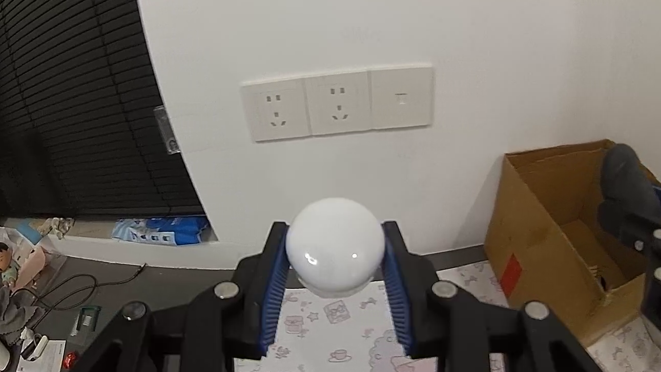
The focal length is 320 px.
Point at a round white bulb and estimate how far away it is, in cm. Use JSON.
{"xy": [334, 243], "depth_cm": 9.9}
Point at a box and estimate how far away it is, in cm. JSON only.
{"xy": [548, 250], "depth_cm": 32.2}
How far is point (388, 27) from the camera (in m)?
0.362
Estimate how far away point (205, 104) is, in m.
0.405
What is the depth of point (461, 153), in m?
0.454
